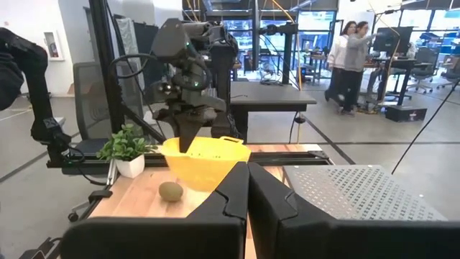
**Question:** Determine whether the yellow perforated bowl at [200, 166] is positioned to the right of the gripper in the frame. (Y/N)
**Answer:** N

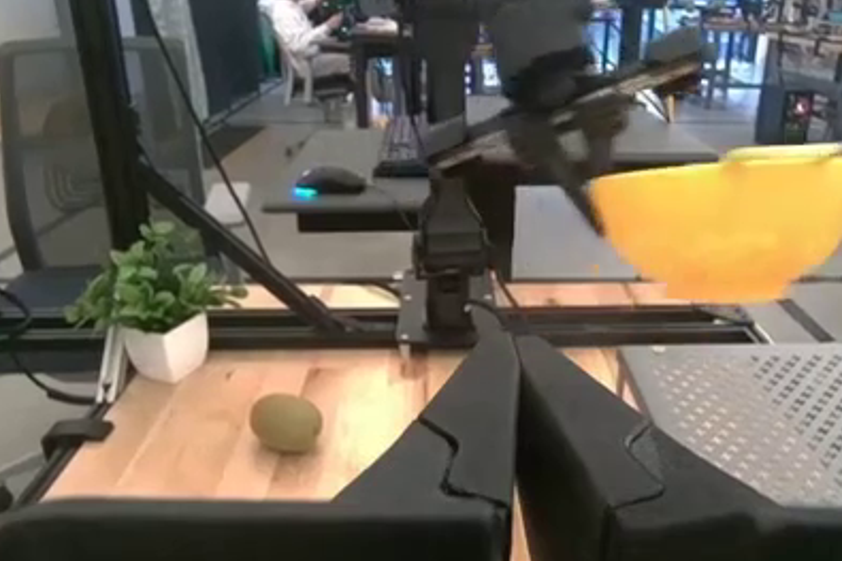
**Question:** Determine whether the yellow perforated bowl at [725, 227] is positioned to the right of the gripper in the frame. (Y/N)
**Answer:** Y

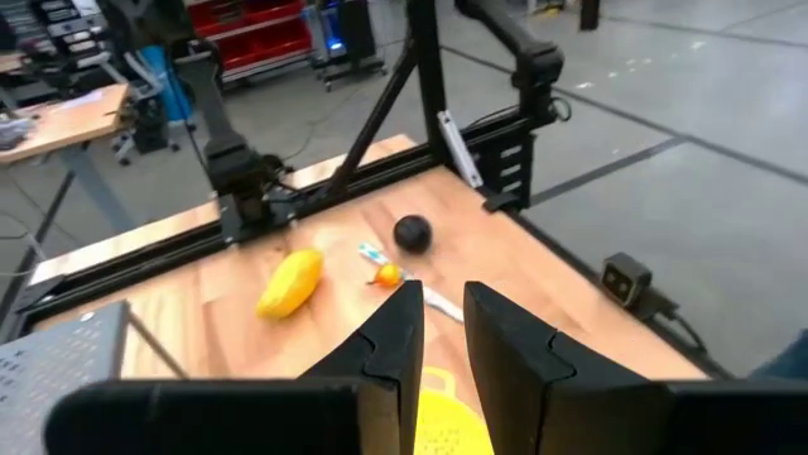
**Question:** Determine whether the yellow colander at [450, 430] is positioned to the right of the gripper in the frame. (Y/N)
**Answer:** Y

